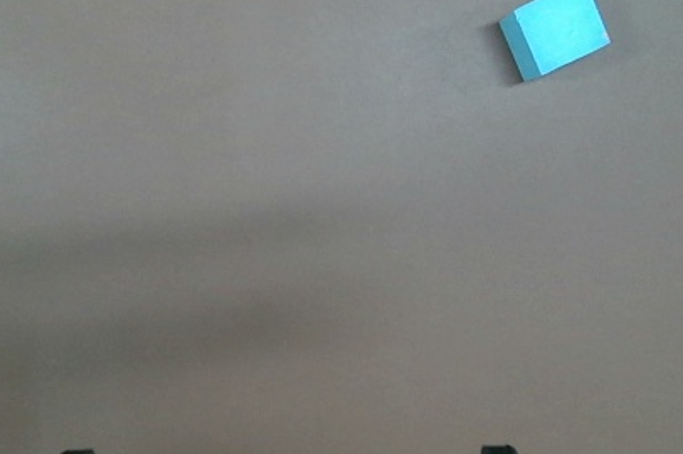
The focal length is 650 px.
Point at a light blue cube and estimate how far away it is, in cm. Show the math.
Location: (552, 32)
Edge pixels: (512, 49), (597, 10)
Size in pixels = sqrt((597 - 512)^2 + (49 - 10)^2) = 94 px
Physical size ≈ 7.3 cm
Distance from the camera = focal length * physical size / size in pixels = 650 * 7.3 / 94 = 50.5 cm
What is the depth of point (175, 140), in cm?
60.4
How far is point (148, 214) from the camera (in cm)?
61.5
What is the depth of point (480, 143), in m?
0.59
